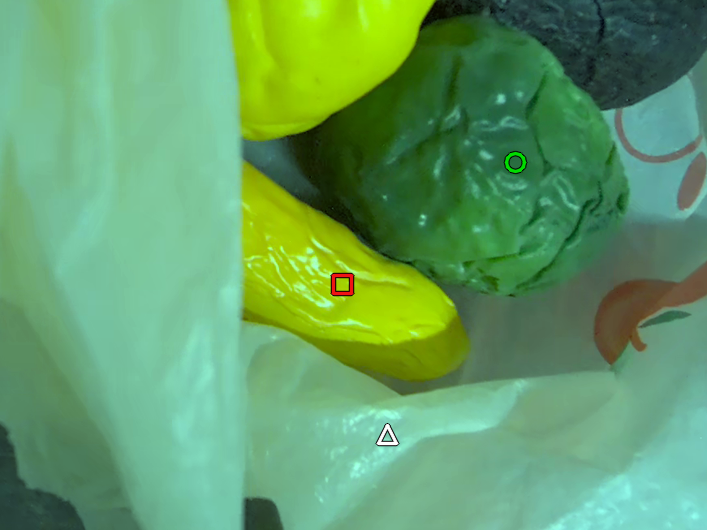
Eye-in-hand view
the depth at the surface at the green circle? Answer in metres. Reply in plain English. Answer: From the viewpoint of this photo, the surface at the green circle is 0.115 m away.
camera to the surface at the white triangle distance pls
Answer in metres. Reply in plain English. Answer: The distance between the camera and the surface at the white triangle comes out to 0.108 m.
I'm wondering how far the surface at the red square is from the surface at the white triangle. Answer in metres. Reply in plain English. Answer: The direct distance between the surface at the white triangle and the surface at the red square works out to 0.028 m.
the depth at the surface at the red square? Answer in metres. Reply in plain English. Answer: Looking through the camera, the surface at the red square is about 0.114 m away.
